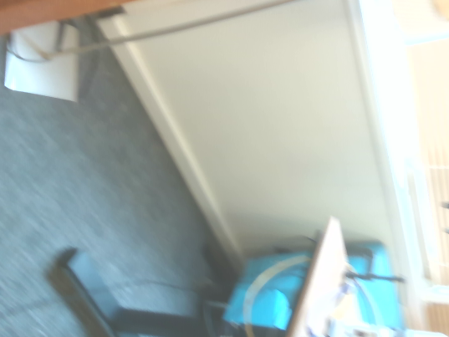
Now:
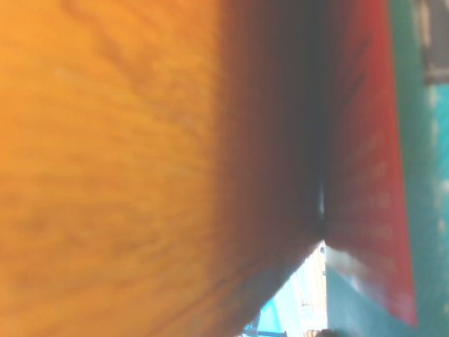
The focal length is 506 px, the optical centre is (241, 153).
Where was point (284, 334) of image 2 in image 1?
[406, 281]
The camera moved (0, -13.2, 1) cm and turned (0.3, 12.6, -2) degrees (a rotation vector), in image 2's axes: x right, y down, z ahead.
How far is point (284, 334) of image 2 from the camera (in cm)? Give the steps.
Same point in image 1: (406, 281)
Lens distortion: small
With the camera's turn undone = (406, 281) rotated by (-0.3, -12.6, 2) degrees = (285, 282)
Parallax in y = 282 − 334 = -52 px
Pixels from centre = 282 − 153 = 129 px
Depth = (focal length × move down − pixels from centre × move ahead) / parallax = (506 × (-13.2) − 129 × 1) / (-52) = (-6679.2 − 129) / (-52) = -6808.2 / (-52) = 130.9 cm
